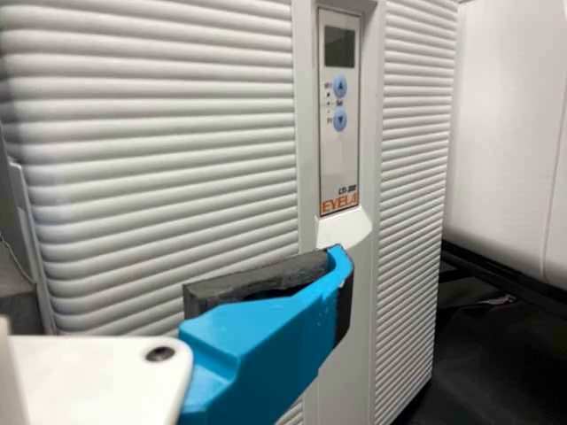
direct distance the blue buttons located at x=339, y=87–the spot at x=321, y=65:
1.9 centimeters
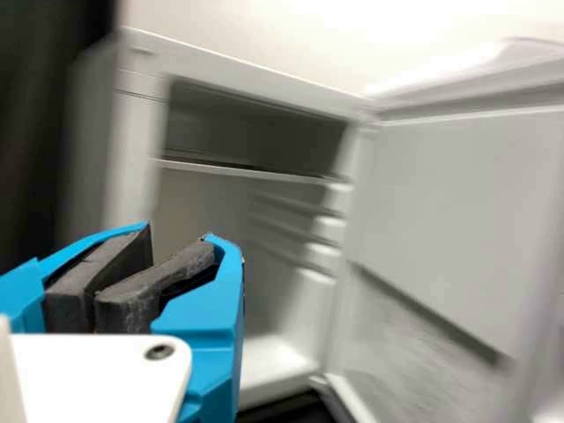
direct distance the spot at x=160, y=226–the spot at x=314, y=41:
32.0 centimeters
